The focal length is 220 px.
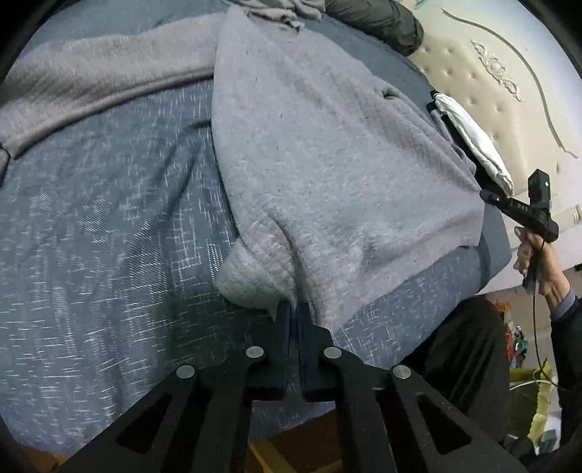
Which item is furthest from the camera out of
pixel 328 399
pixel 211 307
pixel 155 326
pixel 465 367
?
pixel 465 367

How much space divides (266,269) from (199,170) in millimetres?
99

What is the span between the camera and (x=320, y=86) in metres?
0.25

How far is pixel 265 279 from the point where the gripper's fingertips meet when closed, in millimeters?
26

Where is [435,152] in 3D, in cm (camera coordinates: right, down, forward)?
(25.4, -16.8, 31.0)

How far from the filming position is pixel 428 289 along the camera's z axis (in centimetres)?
25.1

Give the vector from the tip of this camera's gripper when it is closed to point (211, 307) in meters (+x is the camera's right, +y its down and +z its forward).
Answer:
(-0.052, 0.004, 0.009)

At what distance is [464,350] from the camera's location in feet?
0.82

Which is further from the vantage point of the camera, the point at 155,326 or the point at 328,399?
the point at 155,326

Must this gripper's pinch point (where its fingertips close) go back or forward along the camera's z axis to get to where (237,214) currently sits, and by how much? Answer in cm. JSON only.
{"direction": "forward", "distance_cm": 2.7}

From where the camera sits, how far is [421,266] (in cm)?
24.0

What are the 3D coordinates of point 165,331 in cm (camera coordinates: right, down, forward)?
(-7.8, 5.2, 11.8)

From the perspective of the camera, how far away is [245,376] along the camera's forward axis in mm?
68

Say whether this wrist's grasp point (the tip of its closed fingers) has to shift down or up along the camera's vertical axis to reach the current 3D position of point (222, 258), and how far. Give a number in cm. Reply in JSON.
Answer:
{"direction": "up", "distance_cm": 2.8}

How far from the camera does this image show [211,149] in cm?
17.7

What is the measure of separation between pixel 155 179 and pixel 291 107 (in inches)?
6.93

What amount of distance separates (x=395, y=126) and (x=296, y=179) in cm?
21.9

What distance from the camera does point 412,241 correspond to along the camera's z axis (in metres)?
0.22

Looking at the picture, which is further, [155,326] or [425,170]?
[425,170]

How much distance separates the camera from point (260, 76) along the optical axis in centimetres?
22.1

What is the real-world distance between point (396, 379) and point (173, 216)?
160mm

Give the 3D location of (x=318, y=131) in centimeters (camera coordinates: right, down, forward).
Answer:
(3.2, -13.6, 23.7)

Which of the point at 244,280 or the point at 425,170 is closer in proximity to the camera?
the point at 244,280

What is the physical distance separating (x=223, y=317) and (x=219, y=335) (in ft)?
0.04

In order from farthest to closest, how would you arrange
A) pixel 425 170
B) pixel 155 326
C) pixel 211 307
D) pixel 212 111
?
pixel 425 170 → pixel 212 111 → pixel 211 307 → pixel 155 326

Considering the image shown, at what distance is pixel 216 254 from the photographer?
0.15 metres
